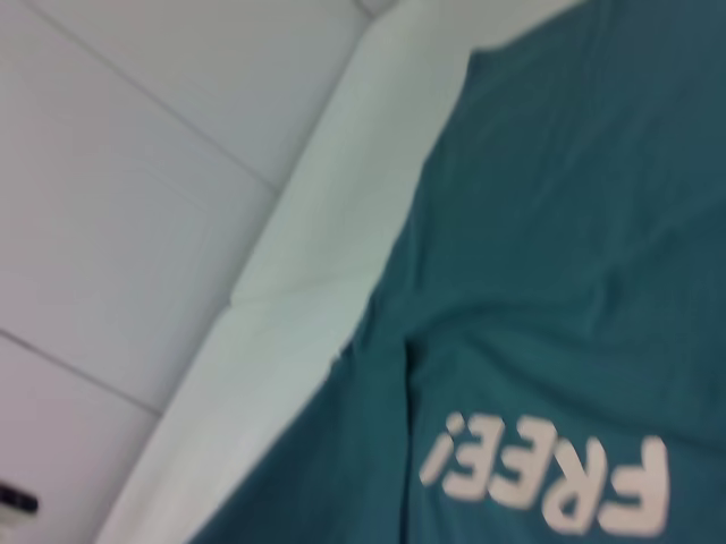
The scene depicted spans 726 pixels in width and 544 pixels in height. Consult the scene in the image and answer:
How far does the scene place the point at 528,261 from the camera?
19.68 inches

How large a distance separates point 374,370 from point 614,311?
212 mm

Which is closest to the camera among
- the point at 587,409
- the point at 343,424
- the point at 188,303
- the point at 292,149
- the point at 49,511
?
the point at 587,409

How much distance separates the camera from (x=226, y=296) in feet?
3.289

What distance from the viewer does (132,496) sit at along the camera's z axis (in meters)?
0.838

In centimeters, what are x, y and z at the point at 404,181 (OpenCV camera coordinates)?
(3.8, -10.2, 74.6)

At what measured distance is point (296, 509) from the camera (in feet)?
1.739

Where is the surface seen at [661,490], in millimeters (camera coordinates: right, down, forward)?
(138, 102, 329)

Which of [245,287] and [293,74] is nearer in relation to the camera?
[245,287]

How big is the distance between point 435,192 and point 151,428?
0.525 meters

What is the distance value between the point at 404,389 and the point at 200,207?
572 millimetres

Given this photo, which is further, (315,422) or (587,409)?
(315,422)

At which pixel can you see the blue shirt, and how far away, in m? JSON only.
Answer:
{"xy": [567, 285], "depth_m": 0.456}

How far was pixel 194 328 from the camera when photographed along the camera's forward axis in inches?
38.12

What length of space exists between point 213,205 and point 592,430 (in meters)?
0.739

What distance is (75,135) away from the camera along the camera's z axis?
0.886 metres

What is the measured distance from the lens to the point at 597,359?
40.3 centimetres

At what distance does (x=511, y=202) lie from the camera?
558 mm
